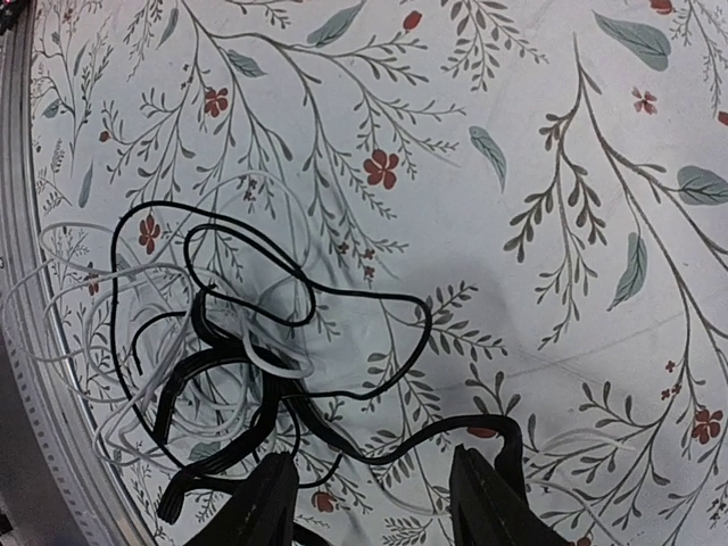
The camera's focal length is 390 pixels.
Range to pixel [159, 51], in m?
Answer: It's roughly 0.171 m from the lens.
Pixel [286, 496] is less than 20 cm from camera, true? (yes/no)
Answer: Yes.
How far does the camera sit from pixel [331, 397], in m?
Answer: Roughly 0.148 m.
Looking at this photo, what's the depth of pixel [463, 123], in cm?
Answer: Close to 12.7 cm.
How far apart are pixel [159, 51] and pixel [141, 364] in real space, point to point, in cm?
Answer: Around 17.3 cm.
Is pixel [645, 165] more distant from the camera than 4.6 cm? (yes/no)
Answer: Yes.
